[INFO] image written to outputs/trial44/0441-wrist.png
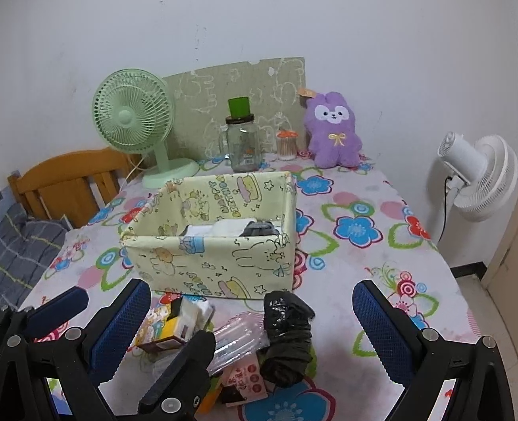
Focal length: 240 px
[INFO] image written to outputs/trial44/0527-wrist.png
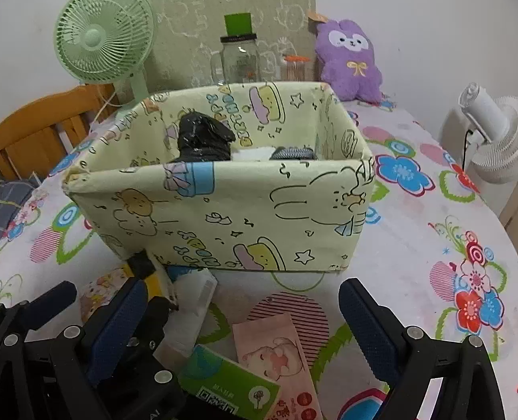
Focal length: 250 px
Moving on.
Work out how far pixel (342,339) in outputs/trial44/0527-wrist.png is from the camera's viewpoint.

roughly 14.0 cm

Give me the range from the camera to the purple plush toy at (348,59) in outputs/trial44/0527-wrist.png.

roughly 40.6 cm

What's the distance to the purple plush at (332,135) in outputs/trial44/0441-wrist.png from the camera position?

roughly 55.8 cm

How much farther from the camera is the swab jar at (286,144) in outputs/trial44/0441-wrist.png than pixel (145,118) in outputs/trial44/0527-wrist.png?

40.4 cm

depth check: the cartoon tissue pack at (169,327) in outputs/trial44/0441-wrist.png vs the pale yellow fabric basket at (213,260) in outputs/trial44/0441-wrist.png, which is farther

the pale yellow fabric basket

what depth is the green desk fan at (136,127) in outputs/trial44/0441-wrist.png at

roughly 48.2 cm

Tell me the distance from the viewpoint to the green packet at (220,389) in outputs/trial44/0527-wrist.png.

roughly 9.8 cm

